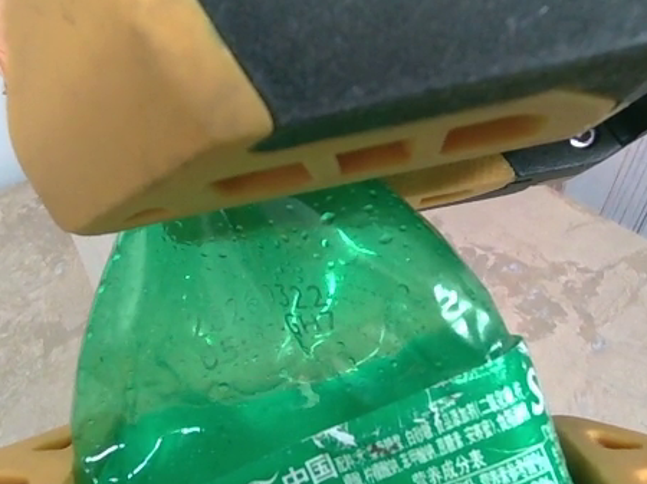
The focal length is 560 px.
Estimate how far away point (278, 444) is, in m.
0.063
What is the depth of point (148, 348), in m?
0.066
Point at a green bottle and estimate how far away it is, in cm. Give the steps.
Position in the image: (308, 402)
Endpoints: (76, 384), (535, 384)
Size in the image = 535 − 76 = 459 px
Physical size ≈ 5.5 cm
Depth = focal length × physical size ÷ size in the image = 560 × 5.5 ÷ 459 = 6.7 cm
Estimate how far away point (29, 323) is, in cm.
43.8
